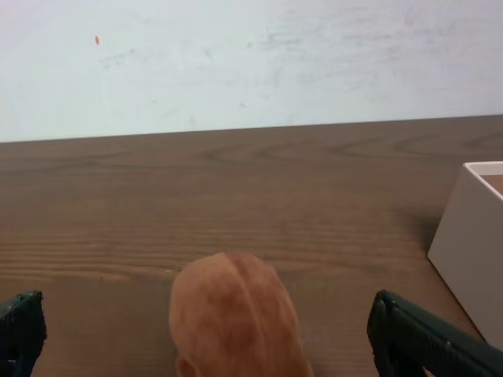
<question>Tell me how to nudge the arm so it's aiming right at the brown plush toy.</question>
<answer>Right 1.9 cm; down 7.9 cm</answer>
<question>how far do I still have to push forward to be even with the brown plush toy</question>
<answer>7.3 cm</answer>
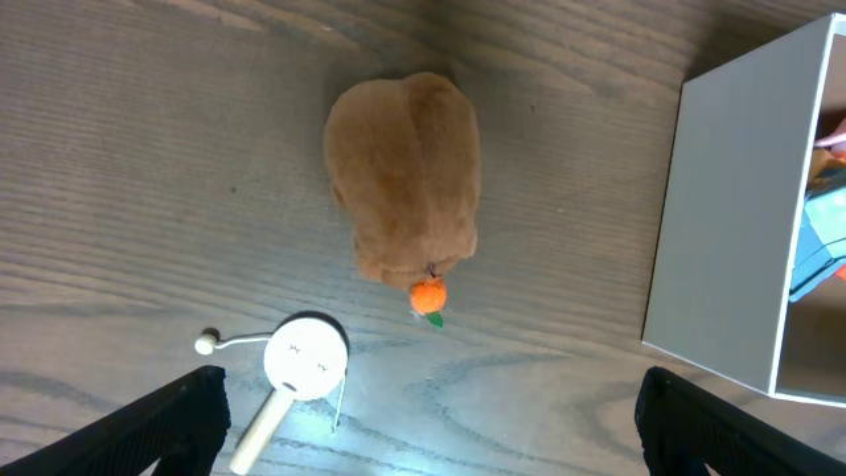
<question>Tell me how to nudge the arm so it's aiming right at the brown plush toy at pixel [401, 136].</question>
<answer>Left 1.1 cm; up 2.8 cm</answer>
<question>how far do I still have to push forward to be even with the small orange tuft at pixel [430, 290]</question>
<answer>12.7 cm</answer>
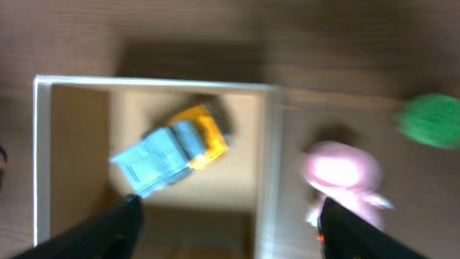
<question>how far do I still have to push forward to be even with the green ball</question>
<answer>14.9 cm</answer>
